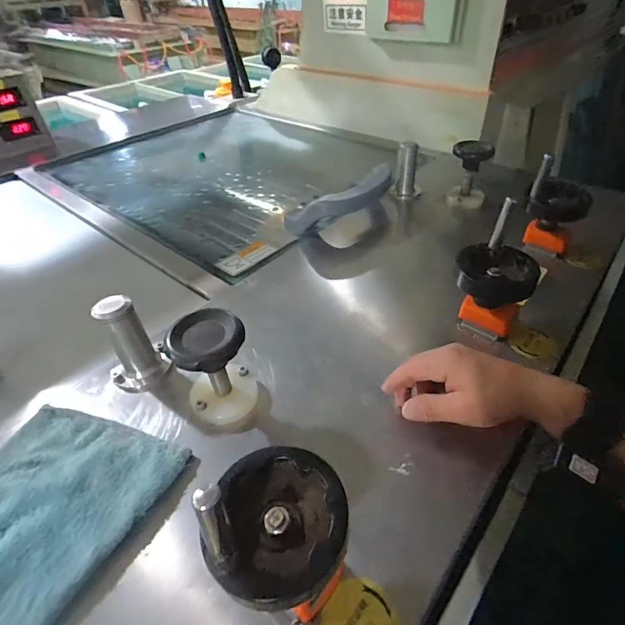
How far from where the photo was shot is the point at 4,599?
1.030 feet

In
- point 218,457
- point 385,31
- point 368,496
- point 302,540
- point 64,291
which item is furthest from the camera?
point 385,31

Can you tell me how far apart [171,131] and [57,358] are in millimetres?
828

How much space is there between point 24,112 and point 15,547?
1222 mm

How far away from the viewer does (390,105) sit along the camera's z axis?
3.326 feet

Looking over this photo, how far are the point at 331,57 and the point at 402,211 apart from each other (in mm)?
585

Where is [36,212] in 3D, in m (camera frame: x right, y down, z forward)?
(-0.712, -0.260, 1.046)

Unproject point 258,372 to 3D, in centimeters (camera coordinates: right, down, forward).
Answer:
(-6.5, 7.3, 48.0)

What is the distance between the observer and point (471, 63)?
0.83 m

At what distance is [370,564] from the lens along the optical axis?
0.32m

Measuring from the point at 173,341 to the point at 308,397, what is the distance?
0.513 feet

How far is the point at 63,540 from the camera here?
340 millimetres

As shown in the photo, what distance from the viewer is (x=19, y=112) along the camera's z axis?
3.674 ft

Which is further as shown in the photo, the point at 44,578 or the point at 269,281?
the point at 269,281

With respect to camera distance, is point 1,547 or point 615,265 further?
point 615,265

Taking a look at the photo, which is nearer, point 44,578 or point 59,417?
point 44,578

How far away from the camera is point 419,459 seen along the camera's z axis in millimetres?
391

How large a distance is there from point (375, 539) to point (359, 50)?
1132mm

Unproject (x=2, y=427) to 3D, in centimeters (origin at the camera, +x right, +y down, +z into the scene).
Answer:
(-37.6, 14.0, 49.7)

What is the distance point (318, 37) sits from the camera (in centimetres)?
108.6

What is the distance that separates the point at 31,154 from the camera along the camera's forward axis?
119.1 centimetres

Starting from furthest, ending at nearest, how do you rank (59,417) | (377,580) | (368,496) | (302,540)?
(59,417) > (368,496) > (377,580) > (302,540)

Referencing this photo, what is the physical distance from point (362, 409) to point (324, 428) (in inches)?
1.88
